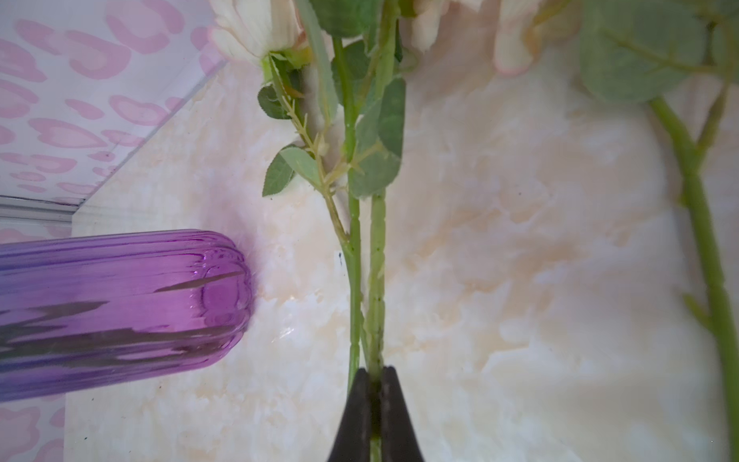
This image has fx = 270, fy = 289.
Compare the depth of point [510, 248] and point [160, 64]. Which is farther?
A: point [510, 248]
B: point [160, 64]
B
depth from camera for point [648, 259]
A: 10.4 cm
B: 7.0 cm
A
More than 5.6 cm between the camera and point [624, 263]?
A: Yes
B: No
A
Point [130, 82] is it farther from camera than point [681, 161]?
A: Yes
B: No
A
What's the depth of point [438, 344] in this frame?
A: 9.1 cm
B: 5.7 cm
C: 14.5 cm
C
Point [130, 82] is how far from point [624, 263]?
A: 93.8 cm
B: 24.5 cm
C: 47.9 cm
C
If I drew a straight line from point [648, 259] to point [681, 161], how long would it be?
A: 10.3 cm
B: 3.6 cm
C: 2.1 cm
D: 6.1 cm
B
